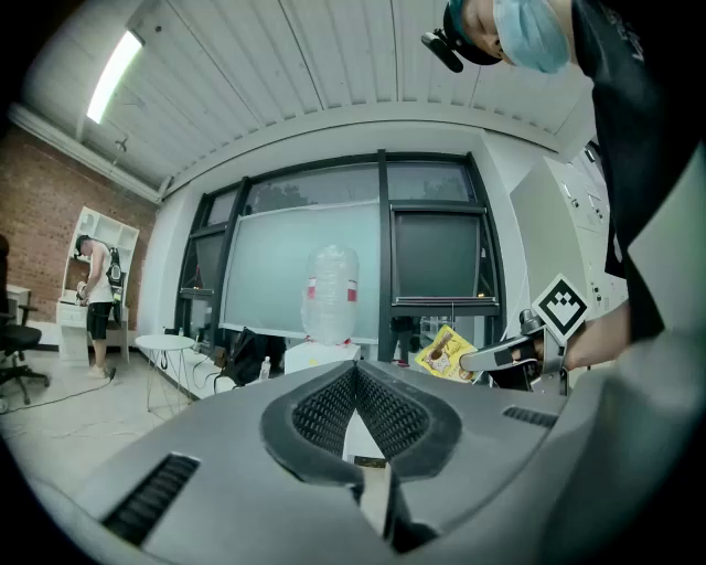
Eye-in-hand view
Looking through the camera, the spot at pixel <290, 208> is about 1.70 metres away.
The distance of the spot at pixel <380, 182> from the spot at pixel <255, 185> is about 1.78 metres.
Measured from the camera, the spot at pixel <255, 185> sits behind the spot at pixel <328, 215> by 0.39 metres.
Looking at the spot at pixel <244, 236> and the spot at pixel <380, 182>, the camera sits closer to the spot at pixel <380, 182>.
